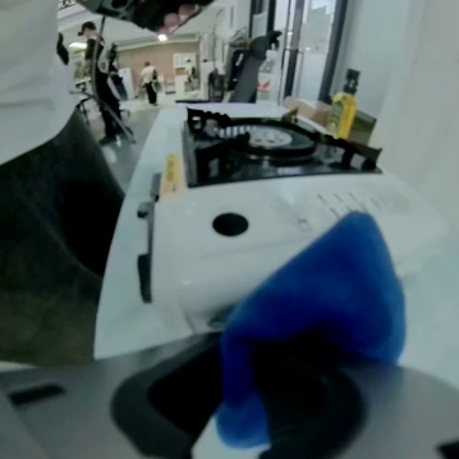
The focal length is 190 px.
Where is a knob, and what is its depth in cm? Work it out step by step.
Location: (229, 223)
Edges: (212, 225), (248, 225)
Size in the image = 248 - 212 = 36 px
Real size: about 2.1 cm
Distance from the camera = focal length * real size / size in the image = 190 * 2.1 / 36 = 11.1 cm
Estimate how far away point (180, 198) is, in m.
0.129
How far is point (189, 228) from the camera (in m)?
0.109
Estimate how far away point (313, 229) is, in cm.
11.2
